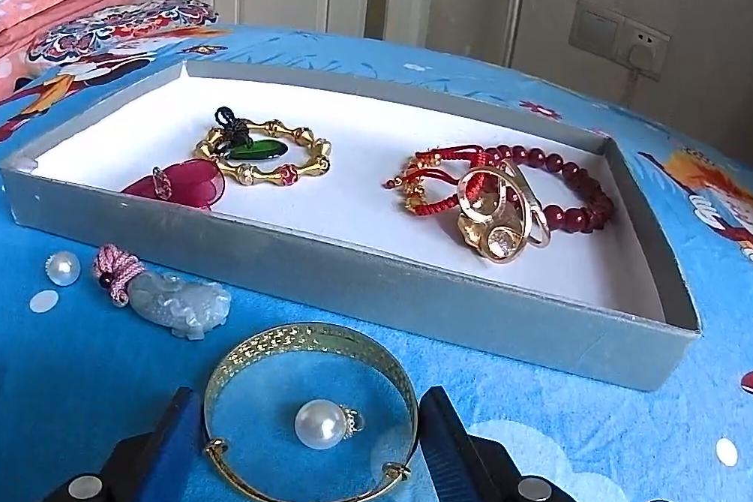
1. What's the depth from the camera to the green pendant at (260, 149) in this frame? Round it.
about 9 inches
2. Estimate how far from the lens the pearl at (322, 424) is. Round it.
about 5 inches
